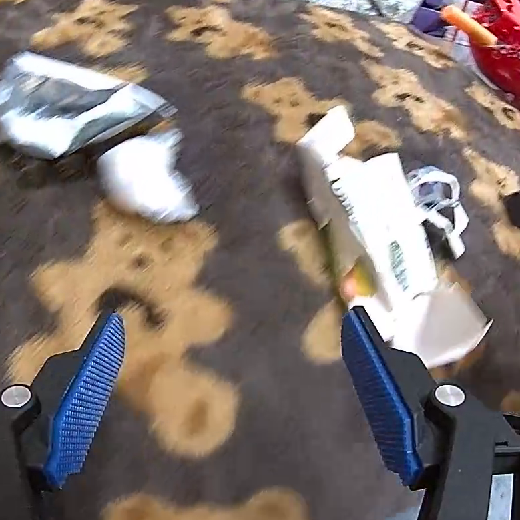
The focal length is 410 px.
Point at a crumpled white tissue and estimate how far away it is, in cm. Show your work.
Pixel: (145, 177)
Opposite edges: (134, 137), (156, 221)
Size in pixels = sqrt((156 - 134)^2 + (221 - 137)^2) = 87 px
Actual size ≈ 4.6 cm
Depth = focal length * actual size / size in pixels = 410 * 4.6 / 87 = 21.7 cm
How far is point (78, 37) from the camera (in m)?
0.343
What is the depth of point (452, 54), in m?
0.525
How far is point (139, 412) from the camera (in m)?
0.153
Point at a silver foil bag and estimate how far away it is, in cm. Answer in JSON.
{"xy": [62, 110], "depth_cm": 21.1}
